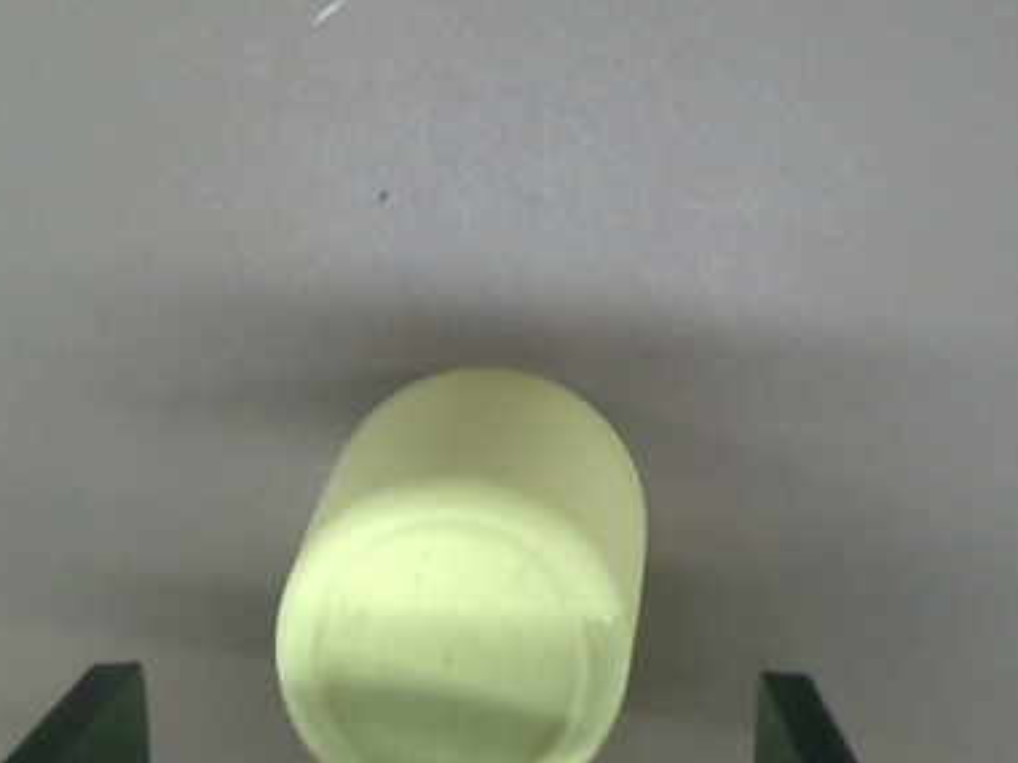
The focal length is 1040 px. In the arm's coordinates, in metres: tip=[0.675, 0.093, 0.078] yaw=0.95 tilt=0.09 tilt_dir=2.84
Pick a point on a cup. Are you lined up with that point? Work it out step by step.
Cup: at (462, 592)
Spot straight below the gripper: (460, 697)
Gap right in the picture: about 0.001 m
Gap up in the picture: about 0.017 m
Picture right, in the arm's axes = (cos(yaw), sin(yaw)) = (cos(0.95), sin(0.95)) = (0.582, 0.813)
Picture up, in the arm's axes = (-sin(yaw), cos(yaw)) = (-0.813, 0.582)
Move = gap right * picture right + gap up * picture up = 0.001 * (0.582, 0.813) + 0.017 * (-0.813, 0.582) = (-0.013, 0.011) m
Goal = tip + move = (0.675, 0.093) + (-0.013, 0.011) = (0.662, 0.104) m
Length of the move = sqrt((-0.013)^2 + 0.011^2) = 0.017 m
Lined up (within 0.02 m)? 0.017 < 0.02, so yes
